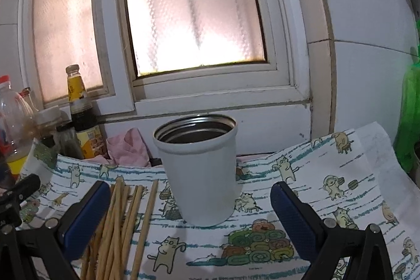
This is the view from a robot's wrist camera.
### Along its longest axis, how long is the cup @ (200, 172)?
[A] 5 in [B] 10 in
A

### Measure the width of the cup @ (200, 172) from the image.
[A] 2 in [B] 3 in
B

